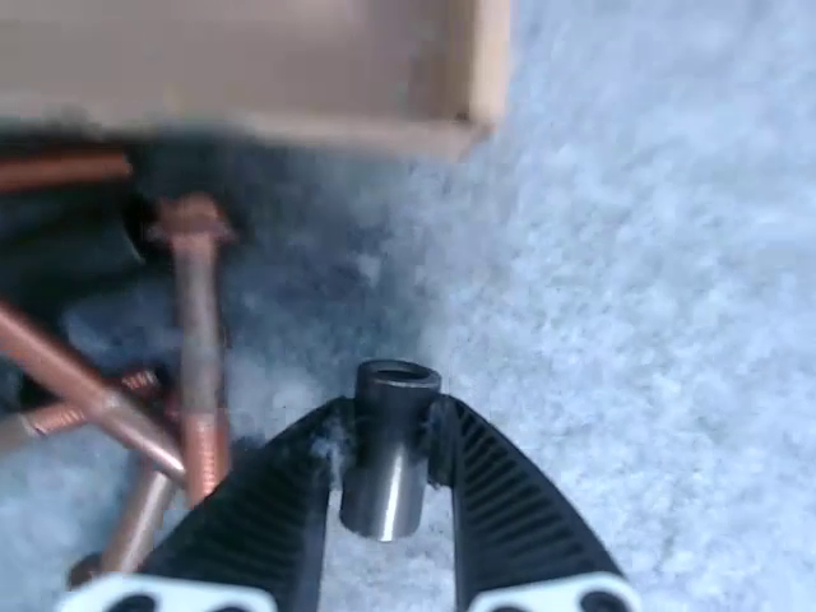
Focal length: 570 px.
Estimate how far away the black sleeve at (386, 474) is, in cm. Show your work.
Real span: about 3.6 cm
Endpoints: (376, 539), (404, 361)
Span in pixels = sqrt((404 - 376)^2 + (539 - 361)^2) = 180 px
Distance = focal length * real span / span in pixels = 570 * 3.6 / 180 = 11.4 cm
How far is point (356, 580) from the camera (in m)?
0.14
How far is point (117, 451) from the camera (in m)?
0.14
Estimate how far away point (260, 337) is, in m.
0.13
